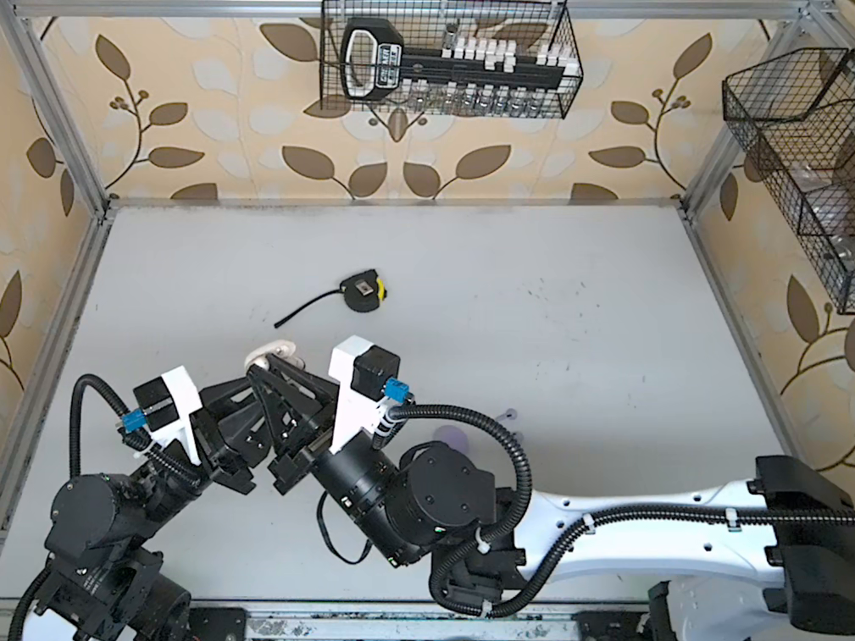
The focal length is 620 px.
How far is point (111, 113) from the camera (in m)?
1.107
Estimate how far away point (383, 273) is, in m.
1.113
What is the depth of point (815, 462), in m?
0.937
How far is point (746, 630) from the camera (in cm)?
54.1
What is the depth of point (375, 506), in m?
0.495
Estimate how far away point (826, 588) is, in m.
0.391
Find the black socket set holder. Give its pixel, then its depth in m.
(473, 75), 0.844 m
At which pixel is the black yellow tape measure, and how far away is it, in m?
(364, 290), 1.051 m
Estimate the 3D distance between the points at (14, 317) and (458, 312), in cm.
72.3
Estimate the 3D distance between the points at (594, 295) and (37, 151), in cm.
99.7
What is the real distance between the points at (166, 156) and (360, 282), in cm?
45.4
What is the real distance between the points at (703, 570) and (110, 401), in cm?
46.8
